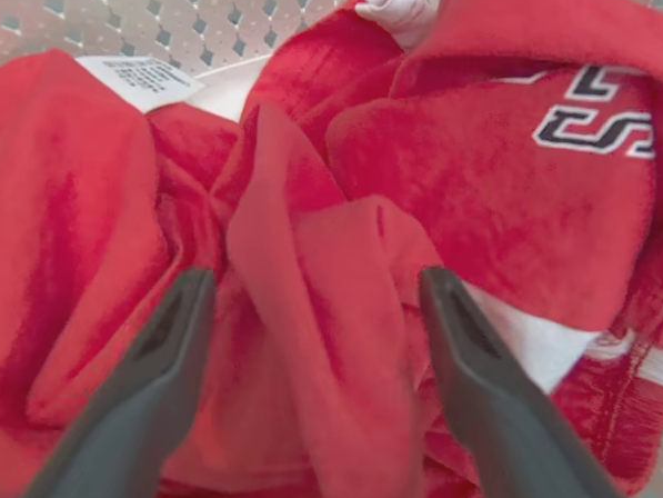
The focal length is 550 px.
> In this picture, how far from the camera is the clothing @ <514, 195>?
11.9 cm.
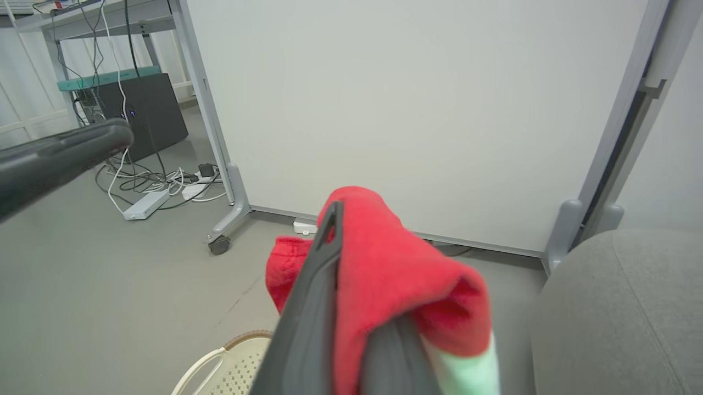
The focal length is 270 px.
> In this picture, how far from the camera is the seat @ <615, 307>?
27.2 cm.
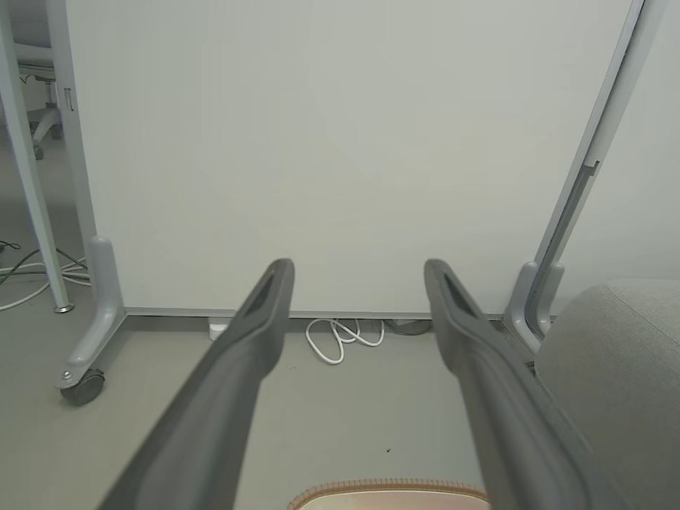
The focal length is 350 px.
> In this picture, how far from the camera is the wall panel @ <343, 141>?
64.1 cm.
